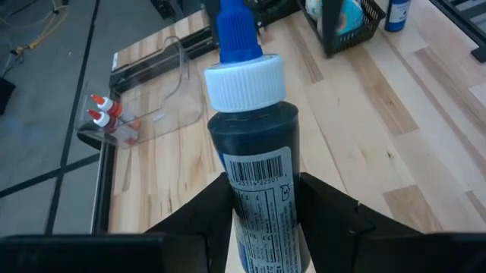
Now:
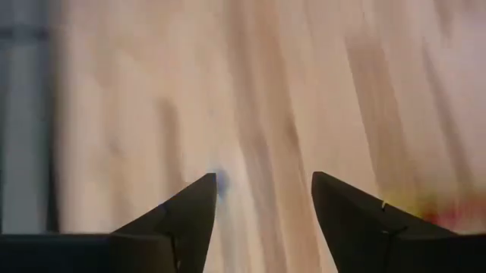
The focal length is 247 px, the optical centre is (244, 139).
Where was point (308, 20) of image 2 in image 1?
[331, 163]
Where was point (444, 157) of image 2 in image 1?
out of view
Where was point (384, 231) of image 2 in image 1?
on the gripper
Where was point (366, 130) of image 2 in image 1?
out of view
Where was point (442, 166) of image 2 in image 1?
out of view
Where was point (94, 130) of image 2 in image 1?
out of view
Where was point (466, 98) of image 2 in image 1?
out of view
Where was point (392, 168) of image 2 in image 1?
out of view
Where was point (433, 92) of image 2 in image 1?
out of view
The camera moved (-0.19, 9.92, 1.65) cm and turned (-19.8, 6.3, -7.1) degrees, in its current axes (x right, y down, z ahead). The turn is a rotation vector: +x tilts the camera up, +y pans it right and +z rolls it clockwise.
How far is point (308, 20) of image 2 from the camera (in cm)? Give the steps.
Match in image 1: (331, 163)
Lens distortion: small
Without the rotation = (331, 163) rotated by (19.8, -6.3, 7.1) degrees = (304, 86)
Parallax in y = 86 - 20 = 66 px
Pixels from centre = 86 - 139 = -53 px
Depth = (focal length × move down - pixels from centre × move ahead) / parallax = (247 × 9.92 - (-53) × 1.65) / 66 = (2450.24 - (-87.45)) / 66 = 2537.69 / 66 = 38.4 cm
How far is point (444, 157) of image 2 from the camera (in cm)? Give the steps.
Match in image 1: out of view, so can't triangulate
Estimated depth ≈ 30.9 cm
